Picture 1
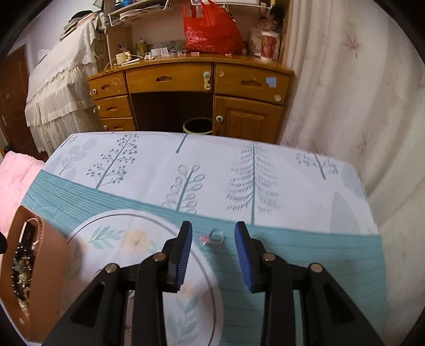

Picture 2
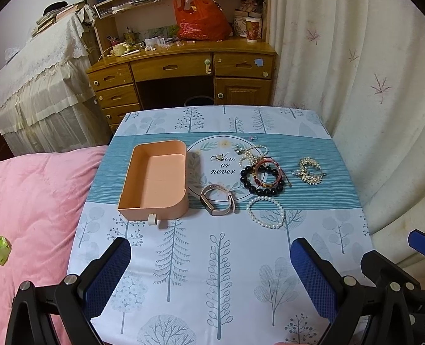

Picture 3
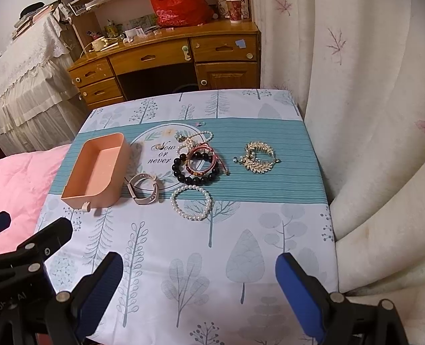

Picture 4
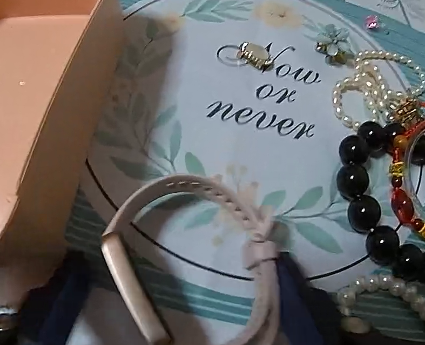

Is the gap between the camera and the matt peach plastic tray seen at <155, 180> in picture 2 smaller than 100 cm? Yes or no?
yes
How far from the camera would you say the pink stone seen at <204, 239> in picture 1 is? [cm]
Maybe 15.1 cm.
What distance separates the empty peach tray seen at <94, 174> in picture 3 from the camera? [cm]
The camera is 43.5 cm from the empty peach tray seen at <94, 174> in picture 3.
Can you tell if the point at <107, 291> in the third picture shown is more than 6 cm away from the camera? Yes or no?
yes
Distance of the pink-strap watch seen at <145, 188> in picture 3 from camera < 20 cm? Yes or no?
no
